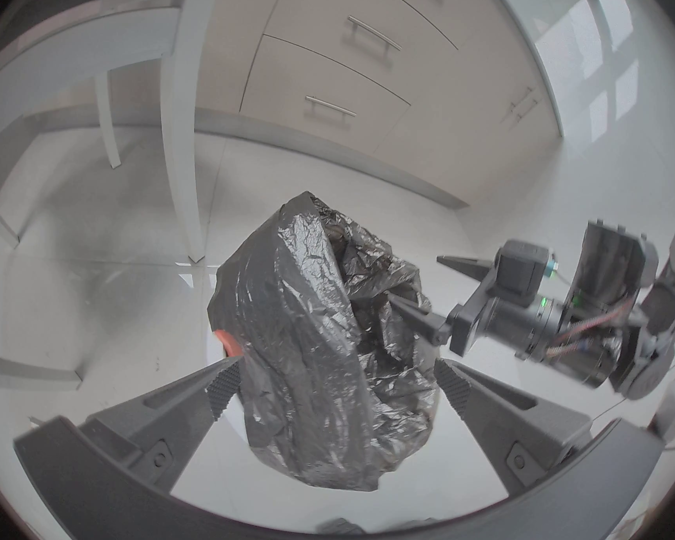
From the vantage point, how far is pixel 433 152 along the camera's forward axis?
0.659 metres

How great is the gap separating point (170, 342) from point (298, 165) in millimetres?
602

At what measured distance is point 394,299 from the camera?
200 mm

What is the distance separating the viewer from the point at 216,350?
0.306m

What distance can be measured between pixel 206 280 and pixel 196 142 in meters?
0.442

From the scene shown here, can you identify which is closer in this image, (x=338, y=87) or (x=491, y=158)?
(x=338, y=87)

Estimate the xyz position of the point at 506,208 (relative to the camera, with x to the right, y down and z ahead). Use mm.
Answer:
(905, -317, 857)

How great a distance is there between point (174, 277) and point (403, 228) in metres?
0.728

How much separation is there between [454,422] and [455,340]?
0.582 m

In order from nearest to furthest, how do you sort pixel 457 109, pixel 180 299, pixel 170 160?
pixel 170 160, pixel 180 299, pixel 457 109

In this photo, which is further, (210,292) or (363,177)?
(363,177)

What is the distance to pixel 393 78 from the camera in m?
0.400

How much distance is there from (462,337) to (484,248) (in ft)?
3.669

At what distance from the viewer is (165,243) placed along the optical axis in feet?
1.074

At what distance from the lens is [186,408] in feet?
0.158

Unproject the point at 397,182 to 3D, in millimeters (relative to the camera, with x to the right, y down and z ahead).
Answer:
(277, -405, 869)

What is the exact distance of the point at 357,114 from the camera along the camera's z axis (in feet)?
1.634

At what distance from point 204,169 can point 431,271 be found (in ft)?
2.639

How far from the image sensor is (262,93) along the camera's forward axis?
1.279 ft

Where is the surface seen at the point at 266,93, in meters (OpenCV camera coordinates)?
(-0.182, -0.449, 0.392)

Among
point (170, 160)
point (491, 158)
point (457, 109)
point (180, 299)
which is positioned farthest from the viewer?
point (491, 158)

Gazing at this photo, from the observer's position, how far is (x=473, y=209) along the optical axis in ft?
3.379

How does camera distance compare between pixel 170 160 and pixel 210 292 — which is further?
pixel 210 292
